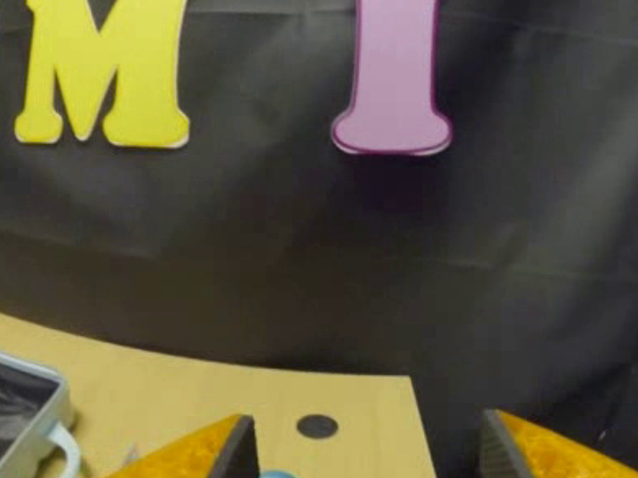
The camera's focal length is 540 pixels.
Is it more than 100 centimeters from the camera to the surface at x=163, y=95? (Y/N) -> N
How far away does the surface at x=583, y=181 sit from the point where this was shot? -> 70.6 centimeters
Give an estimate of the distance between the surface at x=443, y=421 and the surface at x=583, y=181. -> 49.8 centimeters
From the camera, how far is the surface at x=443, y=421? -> 84.4 centimeters
